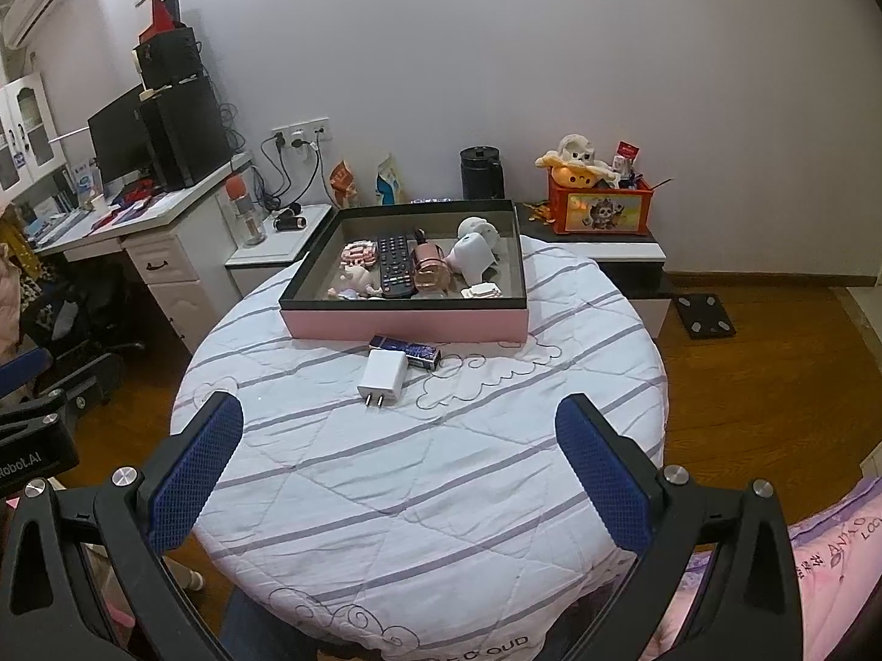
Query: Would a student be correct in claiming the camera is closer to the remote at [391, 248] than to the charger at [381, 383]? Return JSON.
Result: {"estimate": "no"}
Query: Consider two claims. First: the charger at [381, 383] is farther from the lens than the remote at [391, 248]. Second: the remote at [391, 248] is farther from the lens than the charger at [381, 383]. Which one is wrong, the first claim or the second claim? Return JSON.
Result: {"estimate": "the first claim"}
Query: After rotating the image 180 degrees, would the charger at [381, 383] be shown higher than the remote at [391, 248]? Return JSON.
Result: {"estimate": "yes"}
